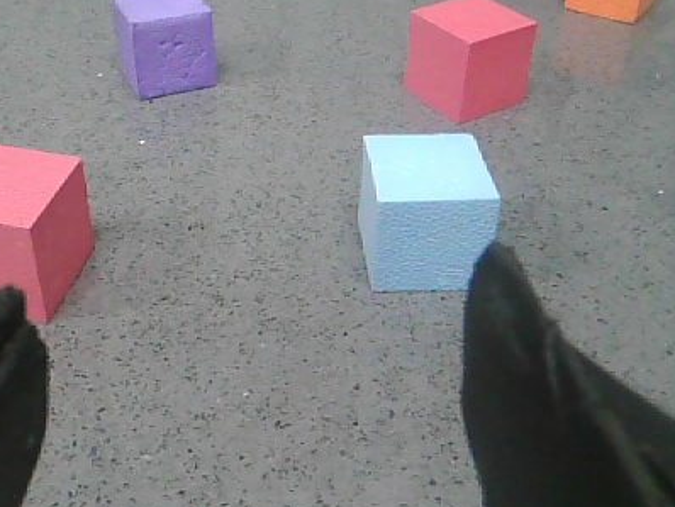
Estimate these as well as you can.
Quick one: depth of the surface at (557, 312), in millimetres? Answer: ~430 millimetres
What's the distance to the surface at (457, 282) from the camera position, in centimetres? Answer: ~43.5 centimetres
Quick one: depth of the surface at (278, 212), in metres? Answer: ~0.482 metres
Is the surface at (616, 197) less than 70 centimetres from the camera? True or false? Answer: true
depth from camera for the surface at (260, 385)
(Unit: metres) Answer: ~0.383 metres
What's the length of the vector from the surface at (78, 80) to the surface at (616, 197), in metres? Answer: ~0.378 metres
